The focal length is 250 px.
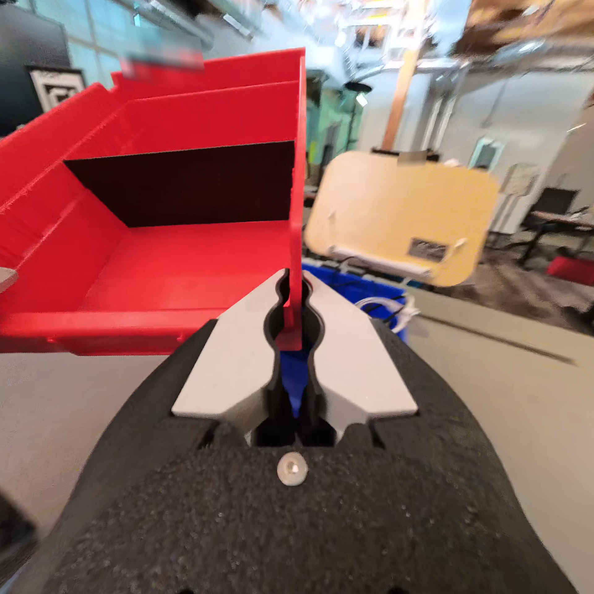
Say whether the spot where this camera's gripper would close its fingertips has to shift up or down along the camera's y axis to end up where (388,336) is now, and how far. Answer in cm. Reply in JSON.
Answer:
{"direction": "down", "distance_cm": 2.9}

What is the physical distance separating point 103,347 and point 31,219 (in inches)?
4.87

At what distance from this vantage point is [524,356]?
1.661ft

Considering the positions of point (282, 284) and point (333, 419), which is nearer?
point (333, 419)

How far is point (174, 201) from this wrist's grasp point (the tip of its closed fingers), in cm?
16.2

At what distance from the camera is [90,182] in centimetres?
22.2

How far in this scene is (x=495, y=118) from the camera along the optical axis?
16.286 feet

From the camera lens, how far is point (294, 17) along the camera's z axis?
382.2cm

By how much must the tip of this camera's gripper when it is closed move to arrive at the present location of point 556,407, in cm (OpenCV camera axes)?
(40.9, 19.0, 24.0)

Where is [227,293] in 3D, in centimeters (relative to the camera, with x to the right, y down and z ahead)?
(-5.7, -0.3, 20.5)

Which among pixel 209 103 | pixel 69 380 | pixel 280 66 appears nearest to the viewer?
pixel 280 66

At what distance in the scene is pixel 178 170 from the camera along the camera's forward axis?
21.1 cm

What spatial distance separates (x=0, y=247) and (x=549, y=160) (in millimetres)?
7420

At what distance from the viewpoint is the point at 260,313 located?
0.098 meters

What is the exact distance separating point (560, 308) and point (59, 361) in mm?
3607

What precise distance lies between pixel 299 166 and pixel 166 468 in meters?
0.138

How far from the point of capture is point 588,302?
270.7 cm

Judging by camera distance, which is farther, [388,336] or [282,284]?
[282,284]

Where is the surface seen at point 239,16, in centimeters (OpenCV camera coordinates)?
(-89.7, -435.4, 387.4)

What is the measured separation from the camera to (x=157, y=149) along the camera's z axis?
314mm

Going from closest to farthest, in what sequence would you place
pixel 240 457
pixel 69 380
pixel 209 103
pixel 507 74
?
pixel 240 457 < pixel 209 103 < pixel 69 380 < pixel 507 74

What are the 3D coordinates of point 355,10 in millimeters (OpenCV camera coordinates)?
(891, -4362, 3789)

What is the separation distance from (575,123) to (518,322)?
678.6 centimetres

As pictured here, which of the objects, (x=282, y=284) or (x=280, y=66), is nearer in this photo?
(x=282, y=284)

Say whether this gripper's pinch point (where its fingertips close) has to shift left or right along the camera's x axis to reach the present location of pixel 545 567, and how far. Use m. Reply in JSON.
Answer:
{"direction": "right", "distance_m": 0.042}

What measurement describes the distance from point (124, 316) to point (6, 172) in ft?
0.489

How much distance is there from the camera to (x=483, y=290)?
2.597 metres
